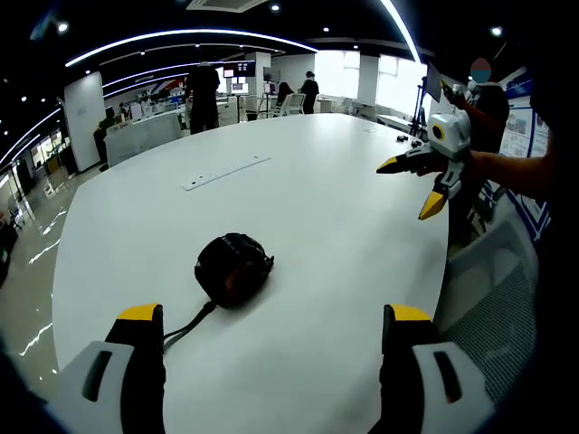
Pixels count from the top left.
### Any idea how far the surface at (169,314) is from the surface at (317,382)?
8.1 in

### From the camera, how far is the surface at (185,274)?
10.2 in

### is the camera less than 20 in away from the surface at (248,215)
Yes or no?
yes

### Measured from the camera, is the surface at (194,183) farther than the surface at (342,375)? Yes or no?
yes

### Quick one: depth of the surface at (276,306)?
9.1 in

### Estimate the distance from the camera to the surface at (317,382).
6.0 in

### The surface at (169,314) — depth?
8.1 in

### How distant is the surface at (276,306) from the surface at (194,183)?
15.7 in

